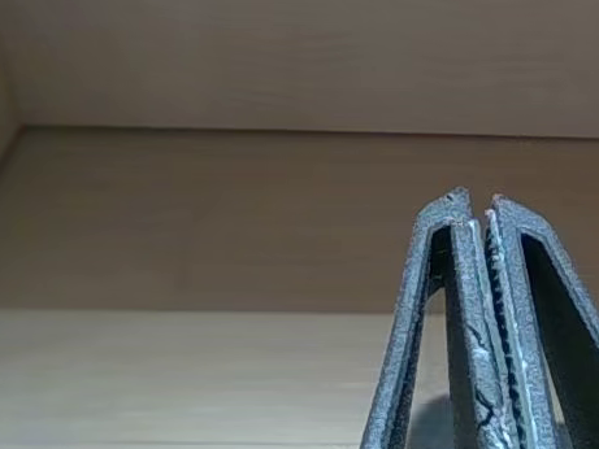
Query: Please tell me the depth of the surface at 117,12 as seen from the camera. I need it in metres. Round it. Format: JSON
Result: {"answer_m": 1.2}
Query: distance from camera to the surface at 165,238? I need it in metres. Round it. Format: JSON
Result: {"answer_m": 1.2}
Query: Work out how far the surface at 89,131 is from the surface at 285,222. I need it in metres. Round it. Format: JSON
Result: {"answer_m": 0.4}
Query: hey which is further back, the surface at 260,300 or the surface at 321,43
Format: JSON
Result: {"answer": "surface at 321,43"}
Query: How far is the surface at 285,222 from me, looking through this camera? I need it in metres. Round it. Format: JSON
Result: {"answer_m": 1.2}
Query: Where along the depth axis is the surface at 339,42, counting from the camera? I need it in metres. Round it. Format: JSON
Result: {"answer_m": 1.2}
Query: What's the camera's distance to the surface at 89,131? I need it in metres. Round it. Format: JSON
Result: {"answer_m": 1.4}
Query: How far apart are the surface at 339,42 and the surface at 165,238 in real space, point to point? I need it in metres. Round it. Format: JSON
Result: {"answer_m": 0.4}
